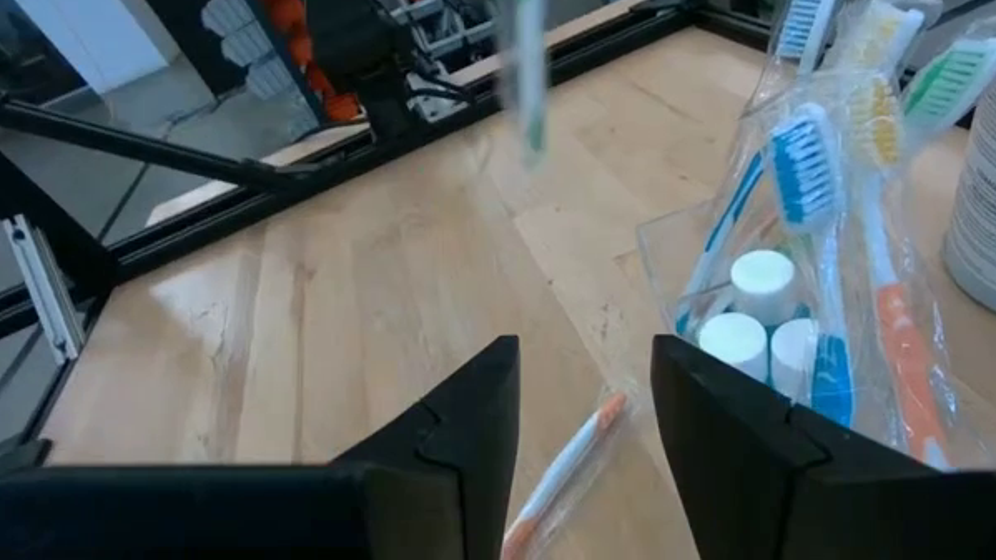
> To get my fingers lined up with the blue-bristled toothbrush at pixel (805, 142), which way and how far do I move sideways?
2.4 inches to the right.
> What is the remaining forward travel for the fingers to reach the blue-bristled toothbrush at pixel (805, 142)?
About 1.9 inches.
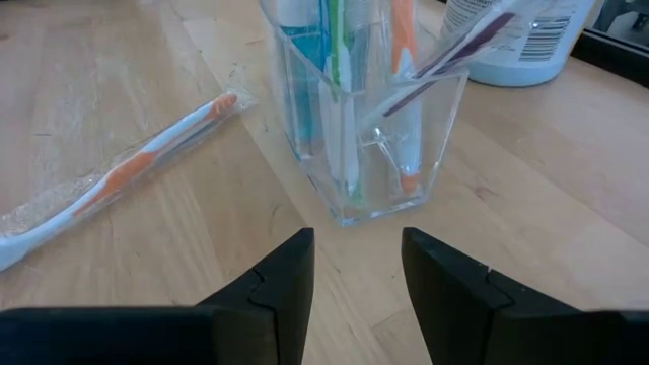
> To get my fingers lined up with the white-and-orange toothbrush at pixel (16, 244), which way and how far do I move sideways?
6.4 inches to the left.
> What is the remaining forward travel for the fingers to reach the white-and-orange toothbrush at pixel (16, 244)?
About 1.7 inches.
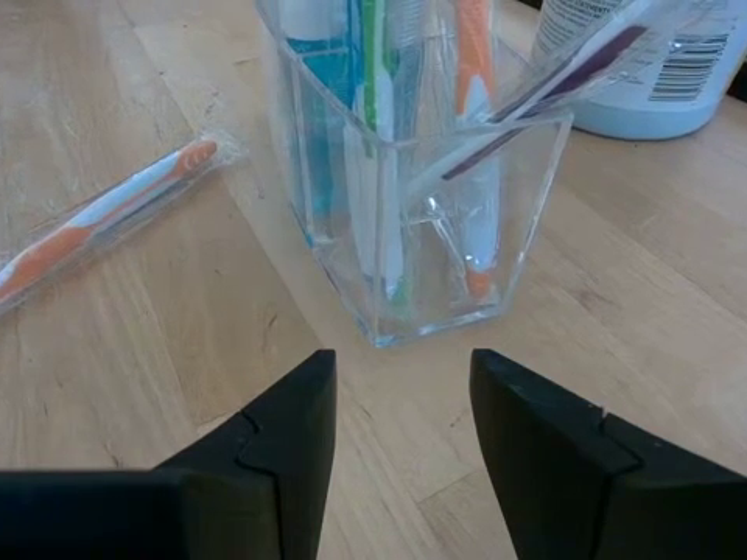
> To get my fingers lined up with the white-and-orange toothbrush at pixel (159, 181), which way and how far do I move sideways?
3.9 inches to the left.
> What is the remaining forward travel for the fingers to reach the white-and-orange toothbrush at pixel (159, 181)?
About 5.3 inches.
